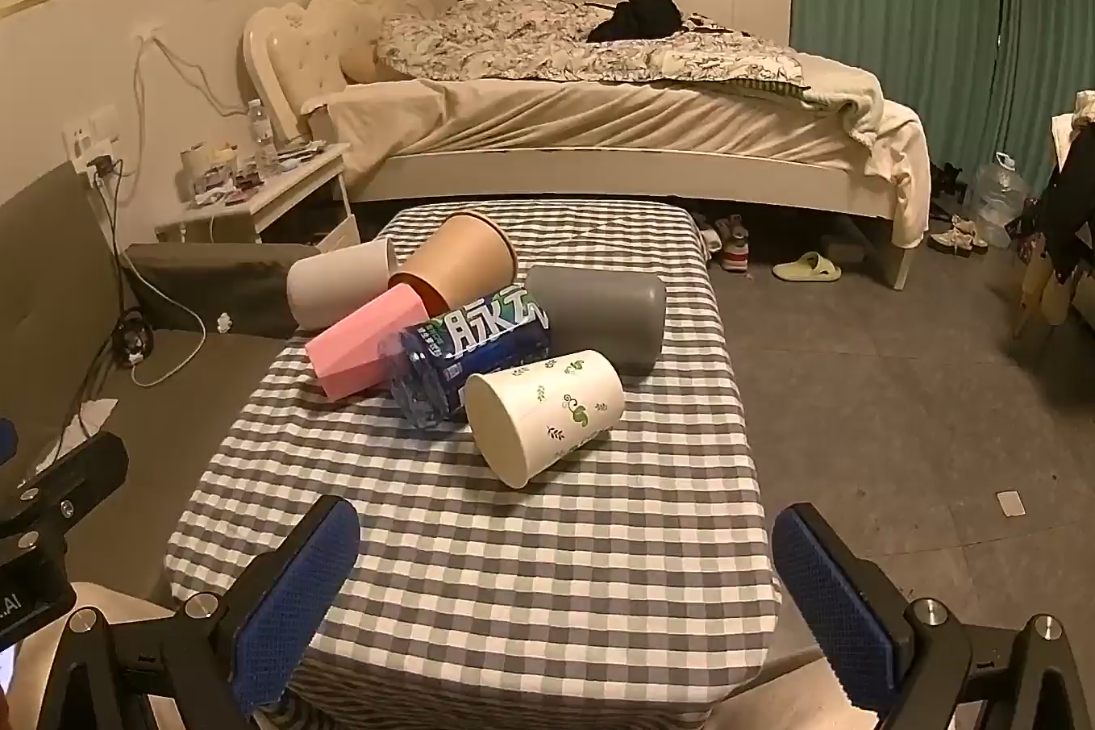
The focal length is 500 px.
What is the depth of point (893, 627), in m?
0.06
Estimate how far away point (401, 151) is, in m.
1.35
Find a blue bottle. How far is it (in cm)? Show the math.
Location: (498, 331)
Endpoints: (390, 390), (548, 323)
Size in pixels = √((548 − 390)² + (390 − 323)²) = 172 px
True size ≈ 11.8 cm
Depth = focal length × true size / size in pixels = 500 × 11.8 / 172 = 34.3 cm
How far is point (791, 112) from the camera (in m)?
1.16
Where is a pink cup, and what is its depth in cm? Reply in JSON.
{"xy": [347, 360], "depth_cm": 33.8}
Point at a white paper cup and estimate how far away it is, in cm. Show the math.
Location: (530, 415)
Endpoints: (518, 367), (573, 449)
Size in pixels = √((573 − 518)² + (449 − 367)²) = 99 px
True size ≈ 5.7 cm
Depth = focal length × true size / size in pixels = 500 × 5.7 / 99 = 28.8 cm
